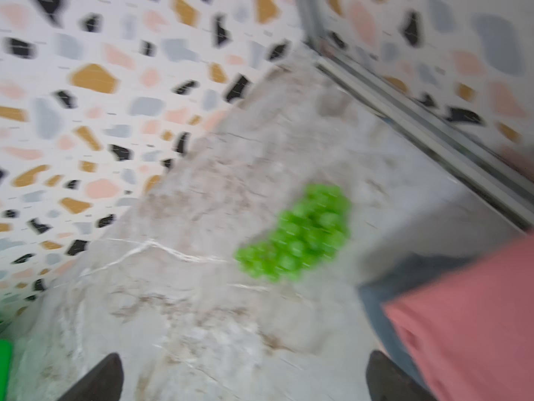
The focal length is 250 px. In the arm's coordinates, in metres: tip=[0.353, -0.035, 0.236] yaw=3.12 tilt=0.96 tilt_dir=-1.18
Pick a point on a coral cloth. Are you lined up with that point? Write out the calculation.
Coral cloth: at (502, 331)
Going straight down, the gripper lands at: (343, 341)
Offset right in the picture ≈ 0.112 m
Offset up in the picture ≈ 0.009 m
Picture right, in the arm's axes = (cos(yaw), sin(yaw)) = (cos(3.12), sin(3.12)) = (-1.000, 0.022)
Picture up, in the arm's axes = (-sin(yaw), cos(yaw)) = (-0.022, -1.000)
Move = offset right × picture right + offset up × picture up = 0.112 × (-1.000, 0.022) + 0.009 × (-0.022, -1.000) = (-0.112, -0.007) m
New position = tip + move = (0.353, -0.035) + (-0.112, -0.007) = (0.241, -0.042) m
Distance to move = √((-0.112)² + (-0.007)²) = 0.112 m
Lined up (within 0.02 m)? 0.112 ≥ 0.02, so no
